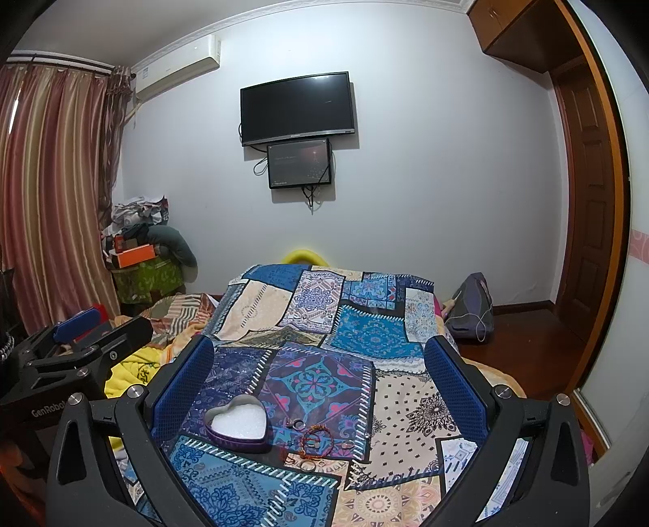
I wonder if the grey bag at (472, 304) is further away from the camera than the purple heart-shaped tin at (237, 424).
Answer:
yes
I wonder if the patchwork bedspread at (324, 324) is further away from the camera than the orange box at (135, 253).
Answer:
no
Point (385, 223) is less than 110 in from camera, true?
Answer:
yes
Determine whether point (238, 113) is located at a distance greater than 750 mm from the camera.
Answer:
yes
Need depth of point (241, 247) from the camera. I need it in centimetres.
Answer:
174.6 cm.
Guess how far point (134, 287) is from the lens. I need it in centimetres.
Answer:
The camera is 145.2 cm from point (134, 287).
